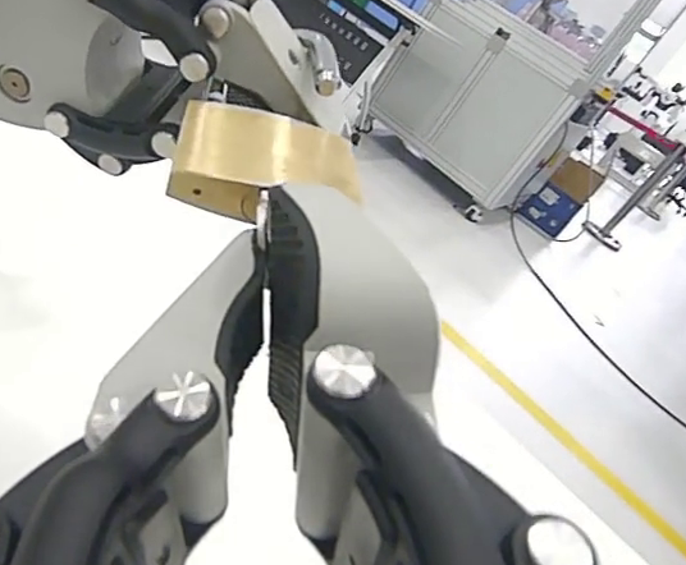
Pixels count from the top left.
Say whether the lock at pixel (263, 159) is located less than 0.3 m from the camera that shot this.
yes

Please report how much more distance separates the camera from pixel (655, 524) than from pixel (239, 483). [meters]
1.686

distance from camera to pixel (273, 488) in meters?
0.330

0.36 m — is pixel (190, 99) closer than that to the camera?
yes

Is pixel (603, 299) at less than 8.1 m from the camera?
yes

Determine whether pixel (524, 410) is positioned farther from the camera than pixel (465, 18).
no

